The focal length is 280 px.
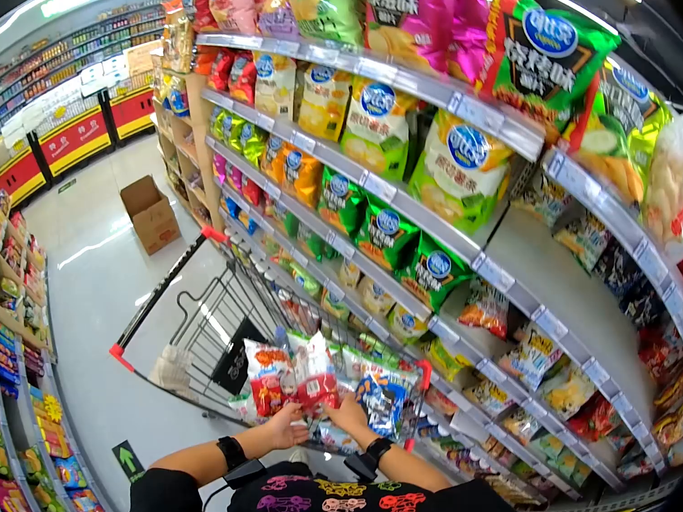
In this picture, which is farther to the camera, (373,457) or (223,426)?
(223,426)

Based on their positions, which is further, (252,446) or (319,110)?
(319,110)

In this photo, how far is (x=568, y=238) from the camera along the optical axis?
0.573m

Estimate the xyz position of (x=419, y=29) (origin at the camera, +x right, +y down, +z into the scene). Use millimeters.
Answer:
(138, -366, 329)

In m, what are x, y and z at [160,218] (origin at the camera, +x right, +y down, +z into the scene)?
(-1.260, -0.263, 1.649)

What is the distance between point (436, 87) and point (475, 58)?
0.479 feet

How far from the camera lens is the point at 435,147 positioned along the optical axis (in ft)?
1.576

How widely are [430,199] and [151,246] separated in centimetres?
191.0

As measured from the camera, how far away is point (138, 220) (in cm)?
147.8

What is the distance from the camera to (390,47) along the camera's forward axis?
0.387 metres

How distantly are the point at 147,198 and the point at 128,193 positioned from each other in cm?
18.0

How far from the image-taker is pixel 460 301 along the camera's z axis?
712 mm

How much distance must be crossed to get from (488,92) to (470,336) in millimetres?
565

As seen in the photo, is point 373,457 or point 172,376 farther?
point 172,376

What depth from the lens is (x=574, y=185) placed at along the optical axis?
29.7 cm

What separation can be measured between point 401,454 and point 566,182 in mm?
546

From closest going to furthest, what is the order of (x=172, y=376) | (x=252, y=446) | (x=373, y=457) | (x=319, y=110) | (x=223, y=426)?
(x=252, y=446) → (x=373, y=457) → (x=172, y=376) → (x=319, y=110) → (x=223, y=426)

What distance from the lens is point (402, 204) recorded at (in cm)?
58.0

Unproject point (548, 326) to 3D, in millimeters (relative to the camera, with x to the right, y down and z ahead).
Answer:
(418, 139, 432)

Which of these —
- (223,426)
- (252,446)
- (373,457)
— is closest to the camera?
(252,446)

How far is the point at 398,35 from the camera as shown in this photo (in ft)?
1.168

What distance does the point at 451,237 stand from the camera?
1.753 feet

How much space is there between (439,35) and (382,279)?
617 millimetres
